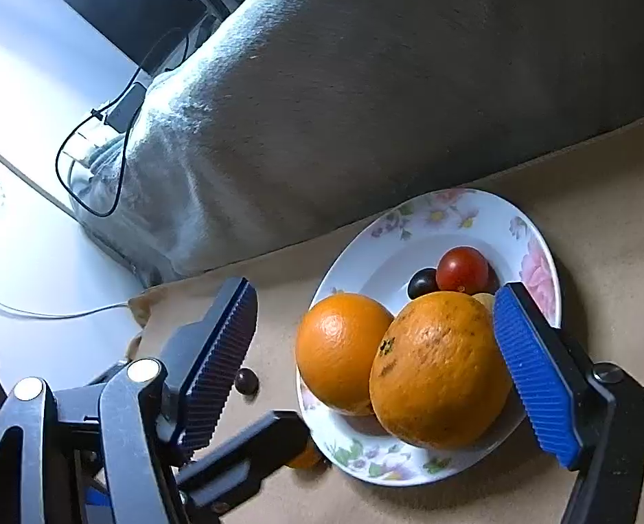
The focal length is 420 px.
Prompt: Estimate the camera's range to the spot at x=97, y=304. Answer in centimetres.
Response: approximately 62.4 cm

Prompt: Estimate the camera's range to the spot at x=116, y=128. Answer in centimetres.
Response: approximately 45.3 cm

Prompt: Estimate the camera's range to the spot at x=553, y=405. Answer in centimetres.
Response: approximately 7.3 cm

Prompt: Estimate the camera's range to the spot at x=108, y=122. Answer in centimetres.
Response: approximately 45.1 cm

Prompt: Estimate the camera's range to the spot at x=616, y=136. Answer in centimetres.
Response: approximately 18.6 cm

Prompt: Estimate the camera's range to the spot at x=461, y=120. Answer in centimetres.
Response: approximately 22.0 cm

